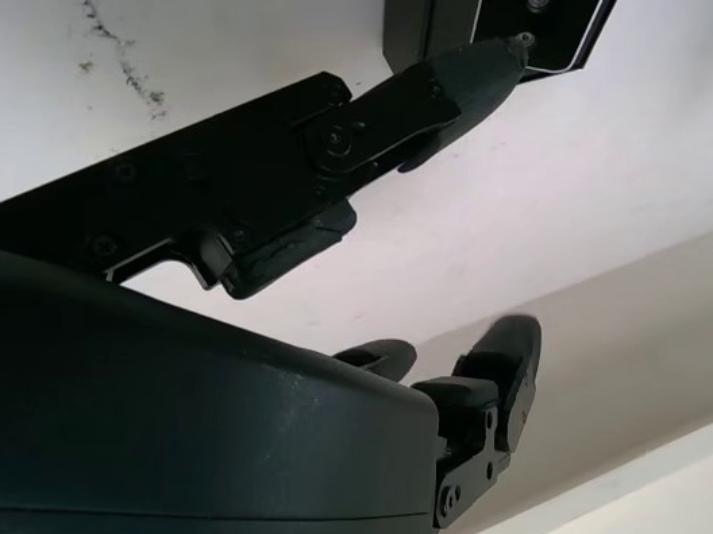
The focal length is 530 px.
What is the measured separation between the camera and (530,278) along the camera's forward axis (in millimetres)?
644

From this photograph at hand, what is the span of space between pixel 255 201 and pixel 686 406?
1.131 meters

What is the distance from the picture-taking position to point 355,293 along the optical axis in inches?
19.26

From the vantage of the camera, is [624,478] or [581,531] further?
[581,531]

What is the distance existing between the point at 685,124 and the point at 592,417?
0.722 m

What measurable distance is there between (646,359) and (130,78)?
1.075m

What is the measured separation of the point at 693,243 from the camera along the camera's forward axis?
786mm

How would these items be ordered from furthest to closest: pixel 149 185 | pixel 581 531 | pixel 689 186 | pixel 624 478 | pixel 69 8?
pixel 581 531
pixel 624 478
pixel 689 186
pixel 69 8
pixel 149 185

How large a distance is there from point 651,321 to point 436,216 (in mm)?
852

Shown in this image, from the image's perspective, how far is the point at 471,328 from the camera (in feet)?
2.499

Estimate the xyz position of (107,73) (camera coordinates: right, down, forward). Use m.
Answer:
(-0.093, -0.073, 0.206)

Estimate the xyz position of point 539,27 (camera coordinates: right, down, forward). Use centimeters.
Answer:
(6.6, -8.7, 18.7)

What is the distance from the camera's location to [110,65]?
20.3cm

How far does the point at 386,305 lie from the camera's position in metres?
0.549

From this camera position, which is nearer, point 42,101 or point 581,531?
point 42,101

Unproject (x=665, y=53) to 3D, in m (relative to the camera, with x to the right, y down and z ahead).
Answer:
(0.192, -0.134, 0.314)

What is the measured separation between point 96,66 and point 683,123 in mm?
418

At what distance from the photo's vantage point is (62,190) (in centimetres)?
7.6

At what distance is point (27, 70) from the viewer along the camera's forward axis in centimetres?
19.5

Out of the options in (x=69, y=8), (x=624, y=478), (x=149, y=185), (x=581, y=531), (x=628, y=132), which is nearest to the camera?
(x=149, y=185)

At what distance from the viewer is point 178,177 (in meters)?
0.081

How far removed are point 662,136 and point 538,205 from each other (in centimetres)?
11.4

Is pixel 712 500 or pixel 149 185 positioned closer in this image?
pixel 149 185
